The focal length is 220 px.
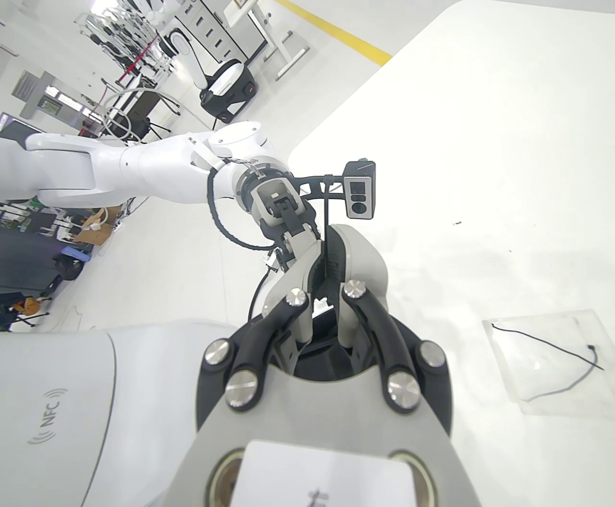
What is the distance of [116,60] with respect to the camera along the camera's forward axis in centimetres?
393.4

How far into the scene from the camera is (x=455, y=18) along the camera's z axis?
0.50 m

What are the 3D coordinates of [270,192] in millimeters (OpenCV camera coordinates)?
(-54, -43, 207)

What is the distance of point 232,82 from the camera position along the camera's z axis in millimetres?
2312

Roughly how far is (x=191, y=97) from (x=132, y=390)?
465.6 centimetres

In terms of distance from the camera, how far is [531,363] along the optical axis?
0.839ft

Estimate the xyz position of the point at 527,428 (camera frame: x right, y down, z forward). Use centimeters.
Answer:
(22.7, 21.6, 24.0)

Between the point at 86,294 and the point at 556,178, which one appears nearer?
the point at 556,178

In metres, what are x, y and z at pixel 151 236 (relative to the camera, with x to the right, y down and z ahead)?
(-2.179, -0.001, 2.662)

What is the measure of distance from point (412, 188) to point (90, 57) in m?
6.58

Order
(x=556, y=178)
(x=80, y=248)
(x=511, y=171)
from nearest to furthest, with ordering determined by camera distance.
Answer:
(x=556, y=178), (x=511, y=171), (x=80, y=248)

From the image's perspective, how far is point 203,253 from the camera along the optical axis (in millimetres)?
1938

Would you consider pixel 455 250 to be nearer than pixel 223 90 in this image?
Yes

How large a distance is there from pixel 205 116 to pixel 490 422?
3914mm

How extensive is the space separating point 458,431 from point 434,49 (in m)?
0.73

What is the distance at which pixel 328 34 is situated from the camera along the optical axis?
2.13 metres

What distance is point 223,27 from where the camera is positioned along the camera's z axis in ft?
8.28

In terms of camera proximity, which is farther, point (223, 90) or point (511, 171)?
point (223, 90)

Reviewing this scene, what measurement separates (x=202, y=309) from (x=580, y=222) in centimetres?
199.4

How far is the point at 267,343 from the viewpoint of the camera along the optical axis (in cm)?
7.1

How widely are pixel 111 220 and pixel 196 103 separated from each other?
236.1cm

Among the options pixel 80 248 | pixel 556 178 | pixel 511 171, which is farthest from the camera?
pixel 80 248

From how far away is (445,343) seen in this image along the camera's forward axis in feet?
1.00
